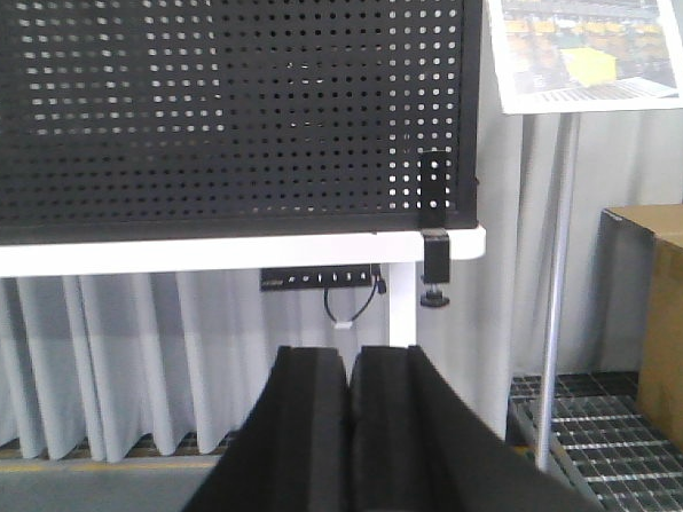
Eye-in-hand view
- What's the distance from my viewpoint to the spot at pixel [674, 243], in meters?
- 1.217 meters.
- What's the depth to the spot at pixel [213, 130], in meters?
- 0.630 meters.
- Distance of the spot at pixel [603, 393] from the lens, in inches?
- 61.0 inches.
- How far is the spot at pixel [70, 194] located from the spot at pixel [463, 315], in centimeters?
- 107.0 centimeters.
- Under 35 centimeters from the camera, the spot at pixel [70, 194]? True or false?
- False.
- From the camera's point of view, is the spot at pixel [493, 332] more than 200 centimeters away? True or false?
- False.
